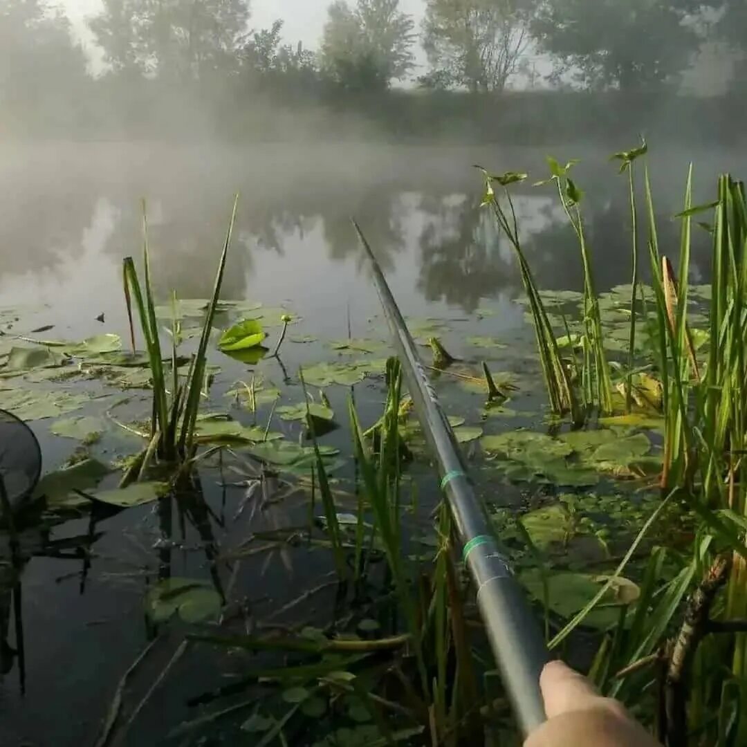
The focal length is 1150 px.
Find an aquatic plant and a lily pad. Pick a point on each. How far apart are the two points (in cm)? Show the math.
Aquatic plant: at (174, 390), depth ≈ 259.1 cm
Lily pad: at (580, 595), depth ≈ 205.2 cm
Difference across the image ≈ 89.0 cm
Depth difference = 259.1 - 205.2 = 53.9 cm
Total distance = sqrt(difference across the image^2 + depth difference^2) = sqrt(89.0^2 + 53.9^2) = 104.0 cm
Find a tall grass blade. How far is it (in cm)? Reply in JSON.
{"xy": [203, 346], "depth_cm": 247.9}
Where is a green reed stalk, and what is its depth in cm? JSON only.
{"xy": [385, 505], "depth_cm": 186.6}
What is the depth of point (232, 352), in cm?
353.6
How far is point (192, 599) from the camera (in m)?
2.079
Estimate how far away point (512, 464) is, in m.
2.647
